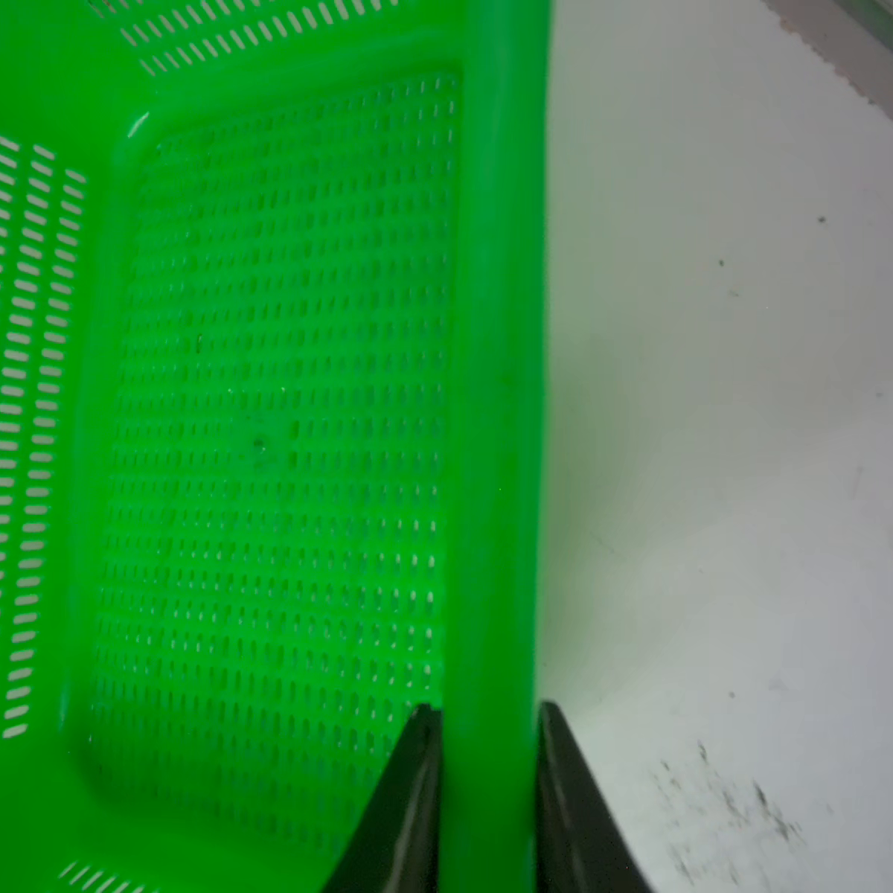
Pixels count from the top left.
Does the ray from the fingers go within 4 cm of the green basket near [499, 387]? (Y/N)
N.

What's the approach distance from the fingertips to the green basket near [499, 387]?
0.3 in.

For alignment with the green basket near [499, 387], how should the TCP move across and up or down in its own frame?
Right 0.1 in; up 2.4 in.

